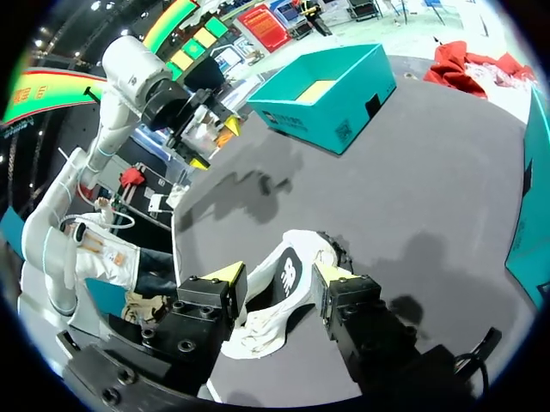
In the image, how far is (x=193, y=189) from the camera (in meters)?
0.836

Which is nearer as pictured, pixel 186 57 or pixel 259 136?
pixel 259 136

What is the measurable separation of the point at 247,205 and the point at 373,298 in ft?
1.462

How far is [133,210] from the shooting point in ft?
5.030

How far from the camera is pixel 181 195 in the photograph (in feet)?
5.875

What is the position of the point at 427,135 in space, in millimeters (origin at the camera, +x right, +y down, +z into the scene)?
(300, -126, 256)

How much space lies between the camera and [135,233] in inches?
63.27

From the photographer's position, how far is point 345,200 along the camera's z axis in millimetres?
317

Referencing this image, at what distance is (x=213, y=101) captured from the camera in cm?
26.7

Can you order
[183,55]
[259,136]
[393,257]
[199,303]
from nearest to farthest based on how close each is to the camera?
[199,303]
[393,257]
[259,136]
[183,55]

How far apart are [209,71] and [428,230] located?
658.8cm

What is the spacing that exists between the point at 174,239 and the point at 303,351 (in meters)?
0.723

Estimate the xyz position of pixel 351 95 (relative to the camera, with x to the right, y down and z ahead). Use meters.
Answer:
(0.150, -0.208, 0.306)

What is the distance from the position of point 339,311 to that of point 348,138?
36.8 centimetres

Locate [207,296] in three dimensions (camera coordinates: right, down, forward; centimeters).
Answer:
(-3.4, 4.8, 7.5)

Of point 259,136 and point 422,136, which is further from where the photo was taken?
point 259,136

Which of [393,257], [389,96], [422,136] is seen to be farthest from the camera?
[389,96]

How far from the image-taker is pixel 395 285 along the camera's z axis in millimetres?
195

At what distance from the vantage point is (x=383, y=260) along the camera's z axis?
0.737ft

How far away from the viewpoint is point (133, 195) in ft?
5.392

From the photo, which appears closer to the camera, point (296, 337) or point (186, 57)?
point (296, 337)

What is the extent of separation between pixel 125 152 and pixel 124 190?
3.607 metres

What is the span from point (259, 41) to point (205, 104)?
7.432 meters
